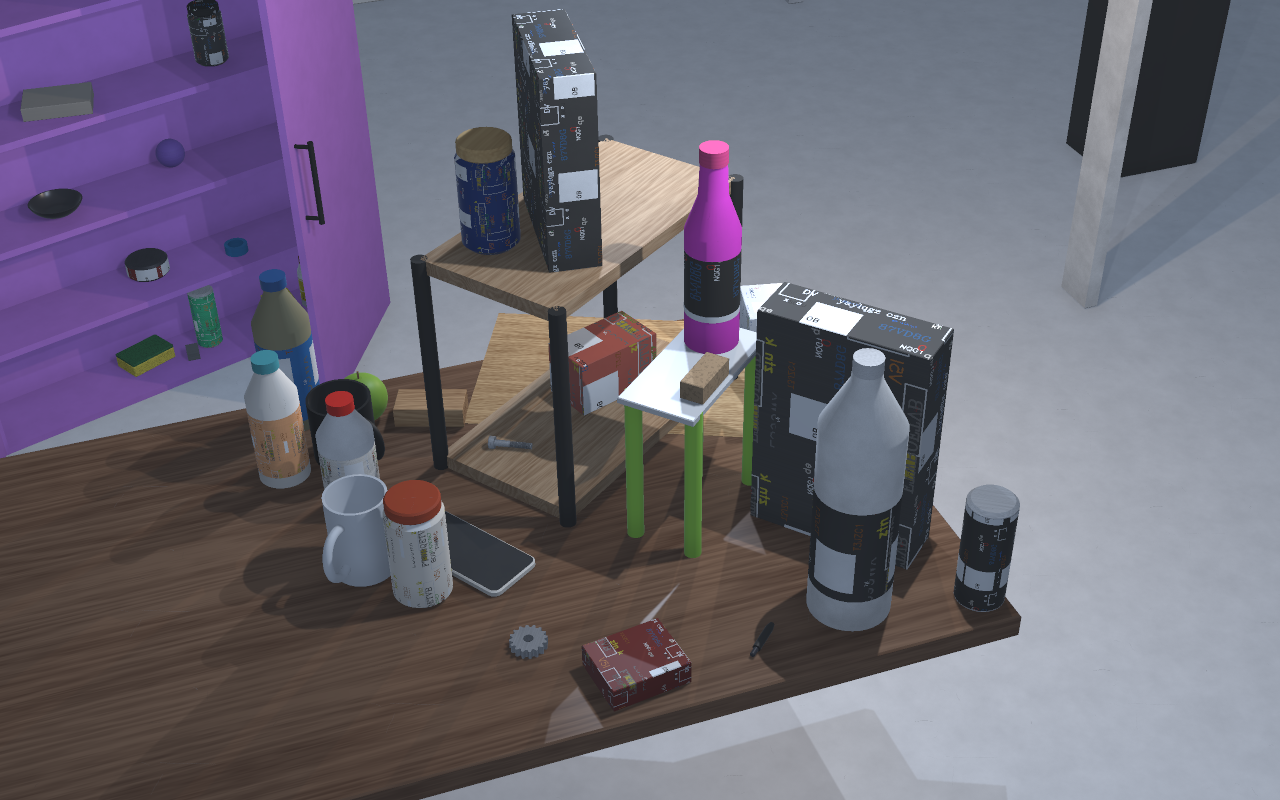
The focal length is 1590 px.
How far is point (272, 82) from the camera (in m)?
2.785
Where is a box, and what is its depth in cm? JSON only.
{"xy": [636, 664], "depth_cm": 156.2}
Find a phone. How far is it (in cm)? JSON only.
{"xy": [484, 558], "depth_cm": 172.2}
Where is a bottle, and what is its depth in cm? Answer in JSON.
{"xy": [276, 424], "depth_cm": 178.5}
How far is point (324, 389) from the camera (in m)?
1.872
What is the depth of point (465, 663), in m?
1.606
